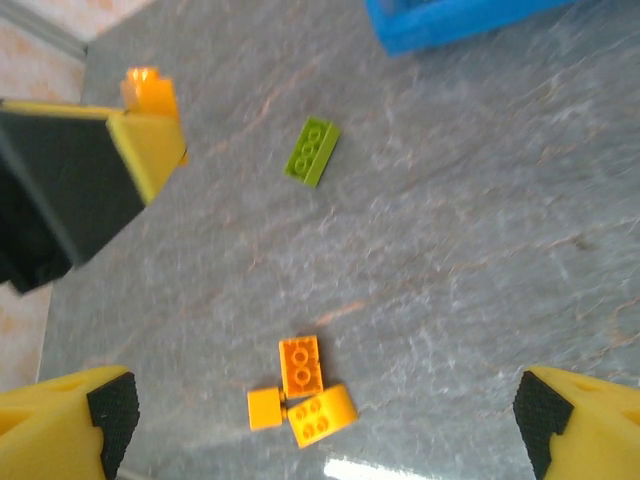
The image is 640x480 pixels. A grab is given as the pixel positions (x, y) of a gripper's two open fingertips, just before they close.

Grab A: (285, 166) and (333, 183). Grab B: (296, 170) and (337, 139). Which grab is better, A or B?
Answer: A

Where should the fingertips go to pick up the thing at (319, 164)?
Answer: [[288, 147], [347, 164]]

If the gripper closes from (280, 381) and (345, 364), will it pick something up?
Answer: Yes

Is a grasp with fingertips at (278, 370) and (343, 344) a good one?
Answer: Yes

